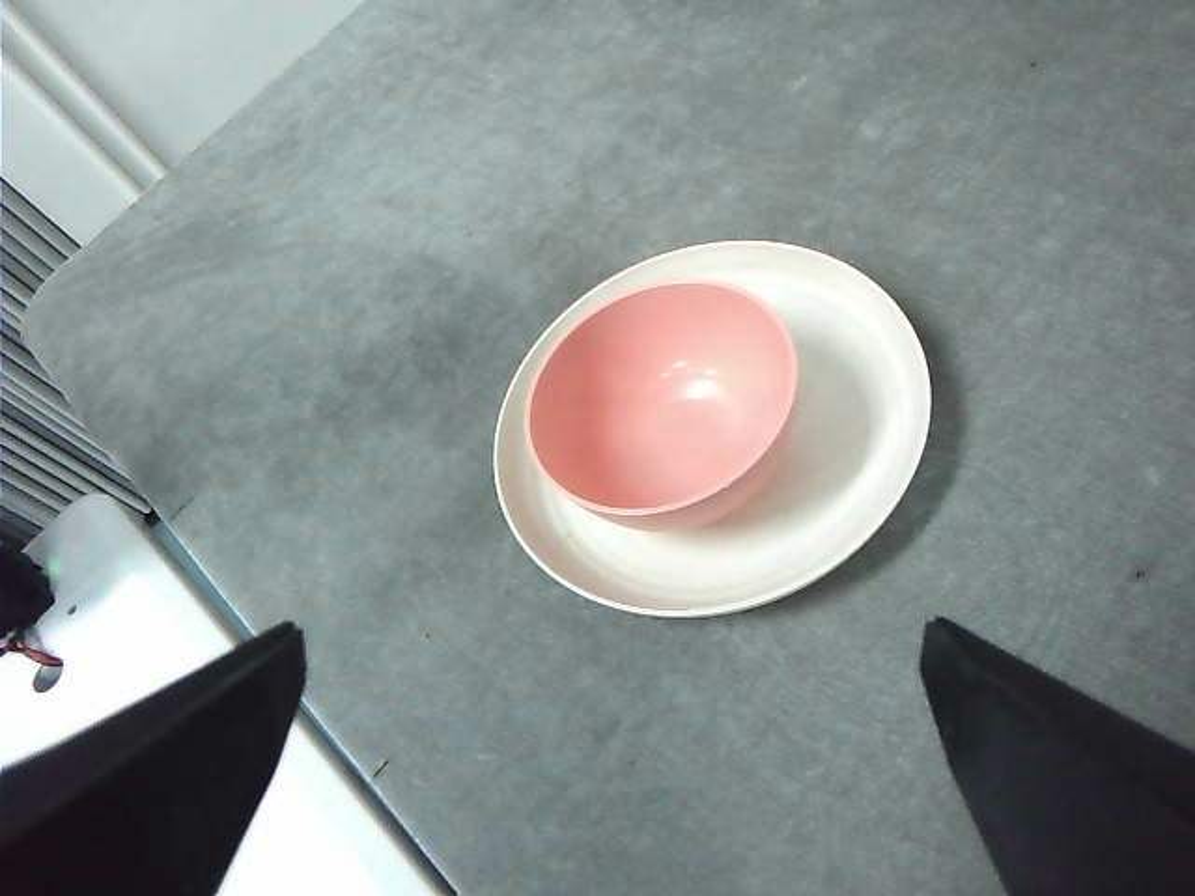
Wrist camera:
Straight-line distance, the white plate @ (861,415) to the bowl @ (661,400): 0.09 m.
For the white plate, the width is 0.20 m.
